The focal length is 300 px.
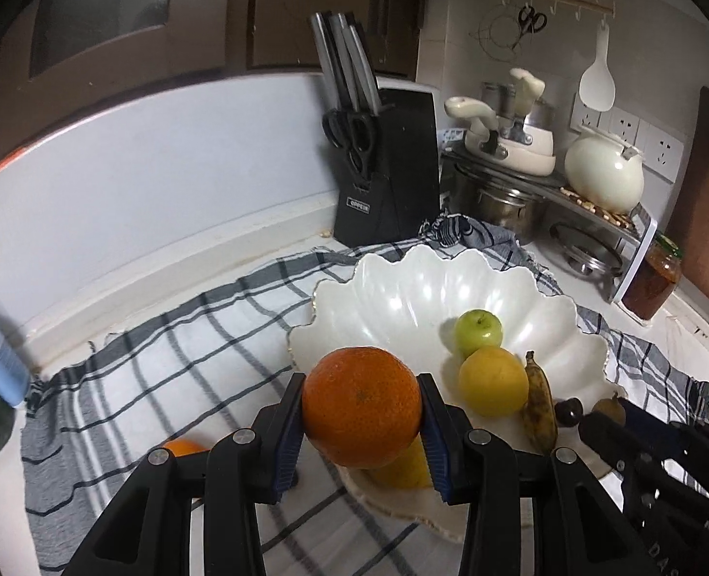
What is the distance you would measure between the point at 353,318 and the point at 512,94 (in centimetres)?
43.6

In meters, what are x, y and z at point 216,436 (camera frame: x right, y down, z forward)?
(-0.115, 0.121, 0.206)

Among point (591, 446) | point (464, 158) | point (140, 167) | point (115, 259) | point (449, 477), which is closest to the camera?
point (449, 477)

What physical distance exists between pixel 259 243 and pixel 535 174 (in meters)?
0.46

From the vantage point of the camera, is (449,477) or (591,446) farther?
(591,446)

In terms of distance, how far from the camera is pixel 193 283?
0.35 m

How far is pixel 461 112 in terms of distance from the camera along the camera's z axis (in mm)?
304

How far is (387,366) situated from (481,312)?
0.20 m

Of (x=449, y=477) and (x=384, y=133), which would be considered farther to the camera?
(x=384, y=133)

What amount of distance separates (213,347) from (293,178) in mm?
257

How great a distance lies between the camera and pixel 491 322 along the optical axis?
9.91 inches

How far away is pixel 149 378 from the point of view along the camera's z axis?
24.1 cm

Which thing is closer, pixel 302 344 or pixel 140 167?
pixel 302 344

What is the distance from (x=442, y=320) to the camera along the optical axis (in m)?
0.31

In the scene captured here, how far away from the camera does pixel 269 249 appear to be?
418 millimetres

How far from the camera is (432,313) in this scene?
30.9 centimetres

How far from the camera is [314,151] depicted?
1.311ft

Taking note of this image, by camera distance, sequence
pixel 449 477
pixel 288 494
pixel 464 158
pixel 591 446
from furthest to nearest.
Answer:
pixel 464 158 > pixel 288 494 > pixel 591 446 > pixel 449 477

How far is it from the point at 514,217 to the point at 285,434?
1.635 feet

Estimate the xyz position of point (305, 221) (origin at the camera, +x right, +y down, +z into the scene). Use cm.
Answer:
(-7.3, -10.1, 43.8)

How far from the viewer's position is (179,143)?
27.0cm

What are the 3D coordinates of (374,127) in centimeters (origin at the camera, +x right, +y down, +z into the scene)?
(2.2, -18.0, 30.2)

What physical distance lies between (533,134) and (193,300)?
55.6 centimetres
